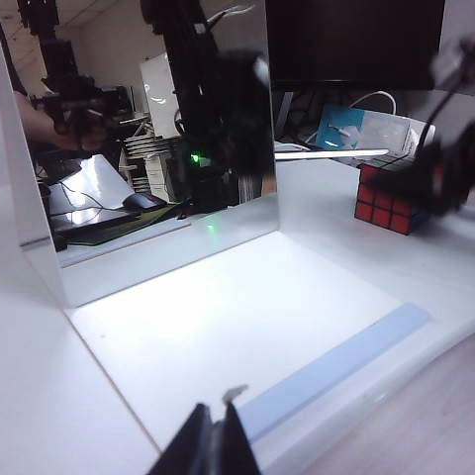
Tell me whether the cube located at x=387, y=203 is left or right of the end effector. right
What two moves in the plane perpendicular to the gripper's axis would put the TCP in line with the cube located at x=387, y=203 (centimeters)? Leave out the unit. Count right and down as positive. 12.4, 9.6
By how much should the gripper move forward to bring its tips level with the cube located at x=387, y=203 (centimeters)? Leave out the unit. 32.1
